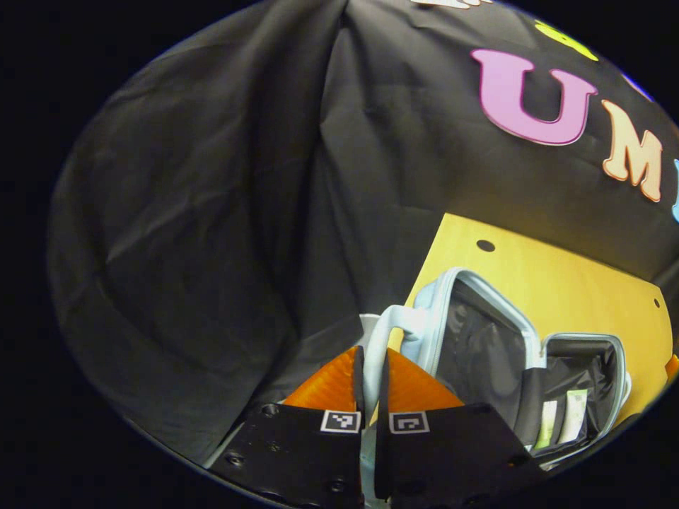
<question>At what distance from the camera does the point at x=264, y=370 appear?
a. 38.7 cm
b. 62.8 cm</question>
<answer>b</answer>
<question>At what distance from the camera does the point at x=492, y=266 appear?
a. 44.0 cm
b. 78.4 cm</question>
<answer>a</answer>
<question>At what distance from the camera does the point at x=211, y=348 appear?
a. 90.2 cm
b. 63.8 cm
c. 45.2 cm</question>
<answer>c</answer>
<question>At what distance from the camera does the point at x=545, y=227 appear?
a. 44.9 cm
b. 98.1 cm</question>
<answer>a</answer>
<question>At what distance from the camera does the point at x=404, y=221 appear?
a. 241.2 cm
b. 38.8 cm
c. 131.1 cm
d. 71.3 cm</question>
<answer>d</answer>
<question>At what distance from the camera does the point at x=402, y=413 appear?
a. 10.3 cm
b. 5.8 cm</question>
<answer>b</answer>
